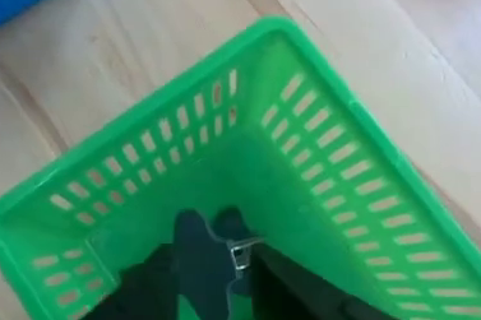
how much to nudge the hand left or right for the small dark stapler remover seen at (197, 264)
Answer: 0.006 m to the left
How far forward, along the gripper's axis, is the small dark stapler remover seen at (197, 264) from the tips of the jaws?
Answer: 0.017 m
